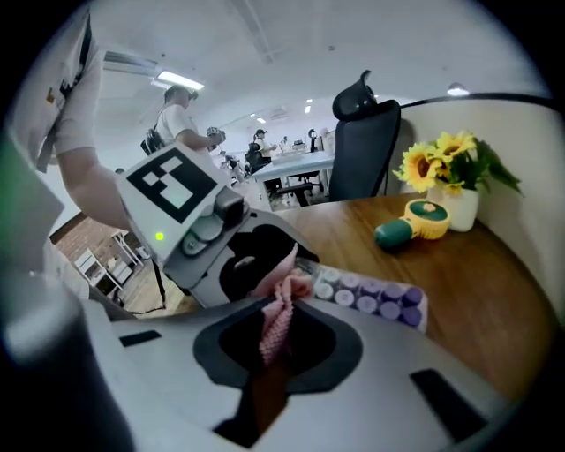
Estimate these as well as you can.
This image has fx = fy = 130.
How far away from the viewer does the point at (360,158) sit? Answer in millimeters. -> Roughly 480 millimeters.
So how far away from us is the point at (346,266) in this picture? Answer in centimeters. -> The point at (346,266) sits about 16.8 centimeters away.
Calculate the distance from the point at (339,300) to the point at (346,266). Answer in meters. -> Somewhere around 0.077 meters.
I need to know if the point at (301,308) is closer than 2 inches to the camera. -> no
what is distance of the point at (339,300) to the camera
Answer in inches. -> It's roughly 4.0 inches from the lens.
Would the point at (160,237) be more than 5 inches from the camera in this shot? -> no
